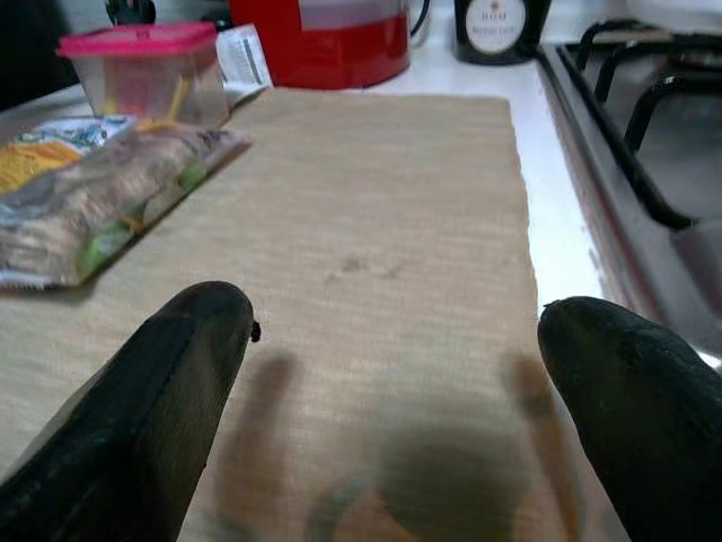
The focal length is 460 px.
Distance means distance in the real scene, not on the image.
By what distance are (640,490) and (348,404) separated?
0.260 ft

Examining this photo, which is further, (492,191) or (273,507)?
(492,191)

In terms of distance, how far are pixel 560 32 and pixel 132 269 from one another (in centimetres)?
50.4

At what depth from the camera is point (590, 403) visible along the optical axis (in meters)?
0.08

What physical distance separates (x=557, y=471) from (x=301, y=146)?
243 mm

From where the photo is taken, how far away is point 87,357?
155 millimetres

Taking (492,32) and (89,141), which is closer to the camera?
(89,141)

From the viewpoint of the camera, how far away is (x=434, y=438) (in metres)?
0.12

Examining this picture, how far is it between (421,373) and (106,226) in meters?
0.15

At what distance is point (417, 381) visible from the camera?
5.50 inches

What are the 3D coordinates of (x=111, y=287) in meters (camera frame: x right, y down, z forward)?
(-0.102, 0.009, 0.187)

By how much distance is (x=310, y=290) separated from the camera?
0.18 metres

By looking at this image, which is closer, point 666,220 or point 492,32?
point 666,220

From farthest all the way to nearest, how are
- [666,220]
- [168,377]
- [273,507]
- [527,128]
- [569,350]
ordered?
[527,128]
[666,220]
[273,507]
[569,350]
[168,377]

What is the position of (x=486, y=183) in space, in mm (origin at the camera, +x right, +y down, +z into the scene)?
(66, -43, 243)

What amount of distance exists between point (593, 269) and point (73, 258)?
20.5 cm

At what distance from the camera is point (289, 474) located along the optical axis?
0.12 meters

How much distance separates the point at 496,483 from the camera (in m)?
0.11

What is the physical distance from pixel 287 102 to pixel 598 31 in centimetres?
28.6

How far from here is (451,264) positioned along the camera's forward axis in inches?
7.34

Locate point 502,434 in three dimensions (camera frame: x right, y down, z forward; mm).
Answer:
(38, 45, 124)

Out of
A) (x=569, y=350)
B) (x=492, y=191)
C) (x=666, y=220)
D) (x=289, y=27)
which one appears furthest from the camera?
(x=289, y=27)

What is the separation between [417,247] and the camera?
198 mm
